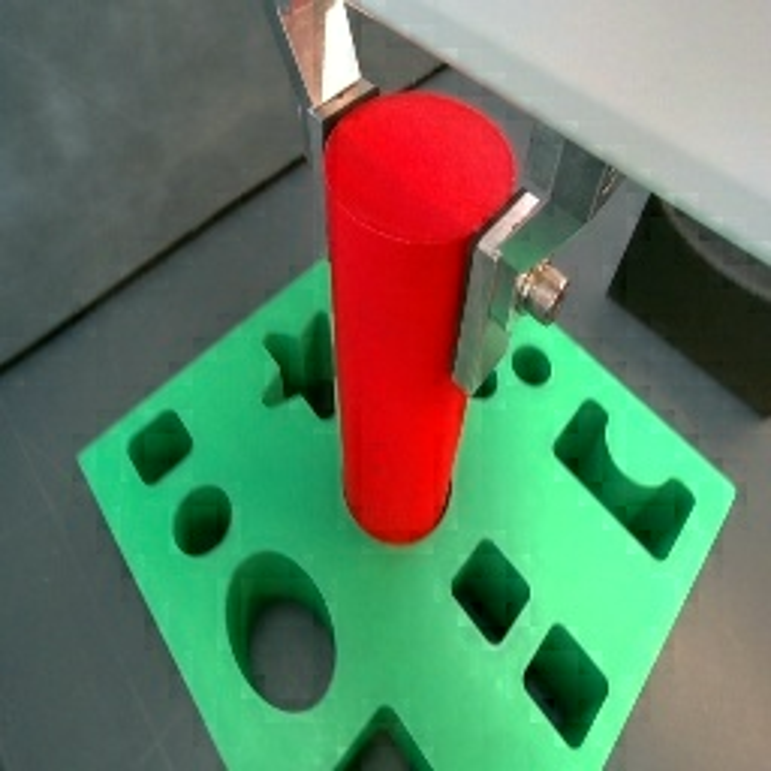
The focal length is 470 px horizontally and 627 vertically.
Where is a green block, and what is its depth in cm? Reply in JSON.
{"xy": [576, 528], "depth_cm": 22.1}
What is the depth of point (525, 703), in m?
0.187
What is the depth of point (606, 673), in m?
0.193
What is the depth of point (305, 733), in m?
0.181
